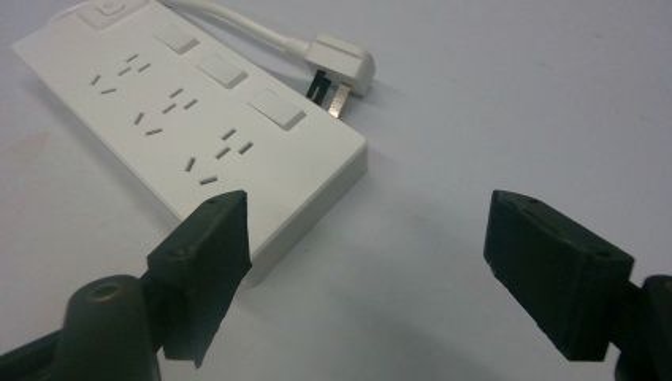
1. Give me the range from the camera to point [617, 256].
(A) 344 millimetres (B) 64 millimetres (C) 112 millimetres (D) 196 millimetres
(B) 64 millimetres
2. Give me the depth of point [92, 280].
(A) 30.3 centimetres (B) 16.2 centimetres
(B) 16.2 centimetres
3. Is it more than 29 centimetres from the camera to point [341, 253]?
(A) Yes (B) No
(B) No
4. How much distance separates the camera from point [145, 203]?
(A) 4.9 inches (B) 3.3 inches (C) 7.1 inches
(C) 7.1 inches
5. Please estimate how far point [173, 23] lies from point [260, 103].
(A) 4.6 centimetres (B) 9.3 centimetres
(B) 9.3 centimetres
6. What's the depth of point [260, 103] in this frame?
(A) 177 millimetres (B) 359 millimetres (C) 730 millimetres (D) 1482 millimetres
(A) 177 millimetres
